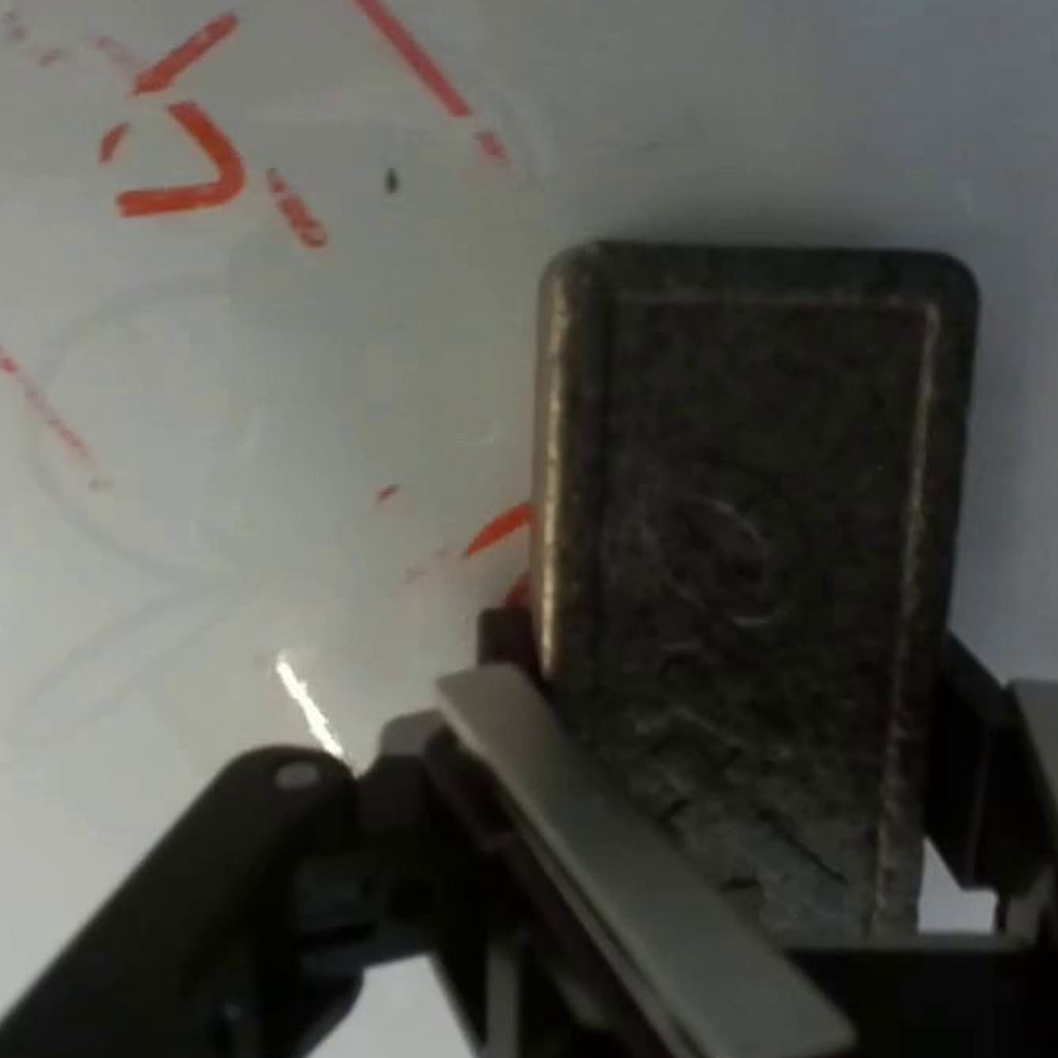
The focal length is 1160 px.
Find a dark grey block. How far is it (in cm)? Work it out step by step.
Pixel: (756, 369)
Edges: (533, 581), (945, 599)
Size in the image = sqrt((945 - 533)^2 + (599 - 581)^2) = 412 px
Physical size: about 5.0 cm
Depth = focal length * physical size / size in the image = 1160 * 5.0 / 412 = 14.1 cm
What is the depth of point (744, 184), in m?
0.159
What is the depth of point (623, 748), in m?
0.145
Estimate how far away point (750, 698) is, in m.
0.143
